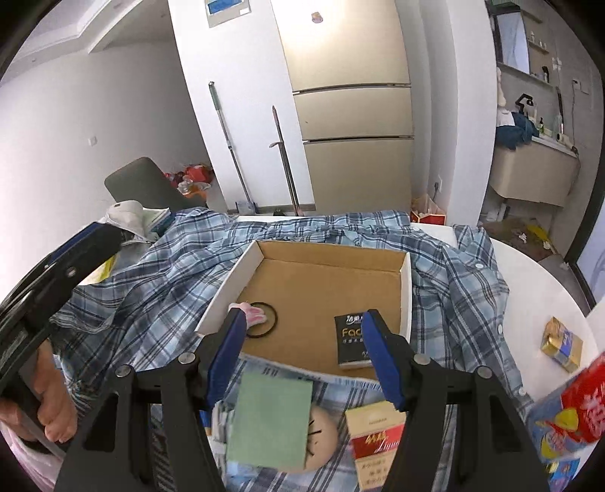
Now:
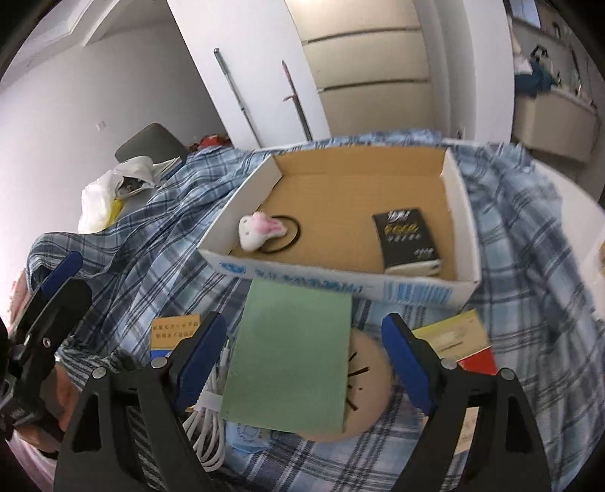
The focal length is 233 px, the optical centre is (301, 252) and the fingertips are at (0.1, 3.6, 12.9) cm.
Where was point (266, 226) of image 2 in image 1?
[251, 315]
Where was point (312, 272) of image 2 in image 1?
[285, 367]
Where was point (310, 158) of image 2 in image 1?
[289, 248]
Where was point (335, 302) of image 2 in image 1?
[300, 388]
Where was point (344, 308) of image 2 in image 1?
[307, 393]
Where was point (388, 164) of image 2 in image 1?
[355, 260]
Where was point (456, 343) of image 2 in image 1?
[382, 419]
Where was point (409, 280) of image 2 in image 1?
[351, 378]
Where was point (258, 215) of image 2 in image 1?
[245, 305]
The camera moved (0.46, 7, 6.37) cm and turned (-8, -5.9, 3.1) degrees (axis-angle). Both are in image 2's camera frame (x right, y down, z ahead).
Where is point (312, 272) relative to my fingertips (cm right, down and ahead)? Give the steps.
Match in image 1: (285, 367)
Lens distortion: too large to triangulate
Estimated depth: about 16.7 cm
Right of the camera = (x - centre x) * depth / focal length = (312 - 301) * 16.7 / 233 = 0.8 cm
Down from the camera = (y - centre y) * depth / focal length = (272 - 252) * 16.7 / 233 = 1.4 cm
Offset = (right, down, depth) - fingertips = (0.8, 1.4, 16.7) - (0.1, 3.6, 12.9) = (0.7, -2.2, 3.8) cm
Would the fingertips close on that exact spot? no
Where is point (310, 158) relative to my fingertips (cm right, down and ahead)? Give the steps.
Match in image 1: (289, 248)
Lens distortion: too large to triangulate
Estimated depth: about 29.6 cm
Right of the camera: about 1.1 cm
Down from the camera: about -12.6 cm
Offset = (right, down, depth) - fingertips = (1.1, -12.6, 29.6) - (0.1, 3.6, 12.9) = (1.0, -16.2, 16.7) cm
Would the fingertips close on that exact spot? no
